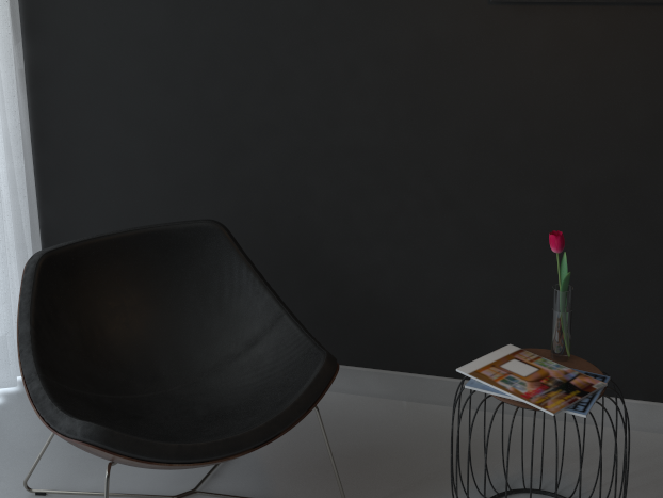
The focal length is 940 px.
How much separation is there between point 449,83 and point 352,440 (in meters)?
1.15

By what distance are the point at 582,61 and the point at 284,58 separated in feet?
3.03

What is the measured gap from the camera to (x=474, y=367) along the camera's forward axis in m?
2.48

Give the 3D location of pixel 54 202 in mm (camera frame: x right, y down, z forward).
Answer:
(-995, -170, 3390)

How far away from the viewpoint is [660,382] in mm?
2969

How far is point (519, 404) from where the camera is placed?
232 centimetres

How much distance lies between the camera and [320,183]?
3.07m

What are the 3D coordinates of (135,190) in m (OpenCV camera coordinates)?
(-0.68, -0.20, 3.28)

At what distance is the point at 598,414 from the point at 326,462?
88cm

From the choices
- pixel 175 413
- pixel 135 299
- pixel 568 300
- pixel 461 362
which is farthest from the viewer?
pixel 461 362

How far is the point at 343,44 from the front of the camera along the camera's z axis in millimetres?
2889

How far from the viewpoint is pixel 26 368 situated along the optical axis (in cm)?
247

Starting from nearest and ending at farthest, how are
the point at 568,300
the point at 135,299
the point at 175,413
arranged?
the point at 568,300, the point at 175,413, the point at 135,299

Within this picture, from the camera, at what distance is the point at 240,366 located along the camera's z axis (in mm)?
2757

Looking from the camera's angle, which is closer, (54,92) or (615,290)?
(615,290)

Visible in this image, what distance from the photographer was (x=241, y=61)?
3.01 m

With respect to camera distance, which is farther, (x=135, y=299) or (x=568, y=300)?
(x=135, y=299)

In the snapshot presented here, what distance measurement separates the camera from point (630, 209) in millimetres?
2813

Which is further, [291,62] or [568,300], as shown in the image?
[291,62]

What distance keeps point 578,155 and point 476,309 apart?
604 mm

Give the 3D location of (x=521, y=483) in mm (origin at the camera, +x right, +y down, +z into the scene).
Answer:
(544, 665, 2782)

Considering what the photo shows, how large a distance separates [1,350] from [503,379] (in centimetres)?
181

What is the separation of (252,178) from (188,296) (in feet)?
1.59
